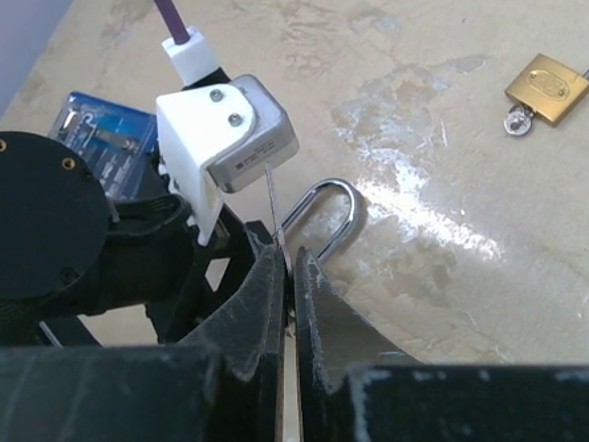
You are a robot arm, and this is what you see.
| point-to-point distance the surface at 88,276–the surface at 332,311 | 17.2 cm |
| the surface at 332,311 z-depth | 9.8 cm |
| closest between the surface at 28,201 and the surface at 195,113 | the surface at 28,201 |
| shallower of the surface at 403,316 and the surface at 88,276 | the surface at 88,276 |
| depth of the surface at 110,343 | 44.6 cm |
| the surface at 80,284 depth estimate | 23.7 cm |
